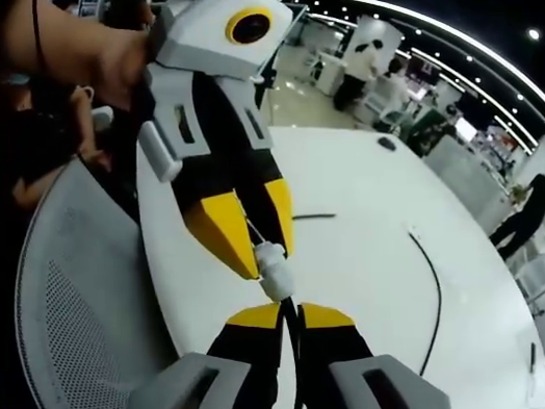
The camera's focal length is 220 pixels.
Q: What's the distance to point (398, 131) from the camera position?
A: The depth of point (398, 131) is 107.2 in.
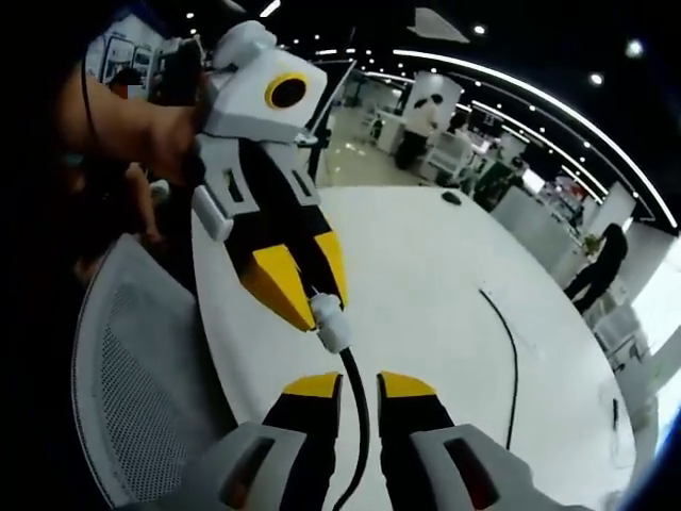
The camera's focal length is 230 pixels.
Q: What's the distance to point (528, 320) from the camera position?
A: The depth of point (528, 320) is 19.0 in.
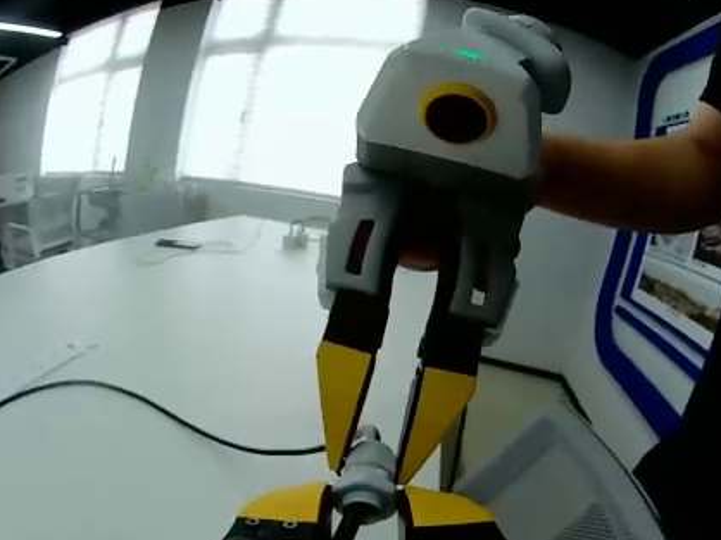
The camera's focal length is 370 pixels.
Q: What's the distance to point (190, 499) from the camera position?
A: The depth of point (190, 499) is 11.1 in.
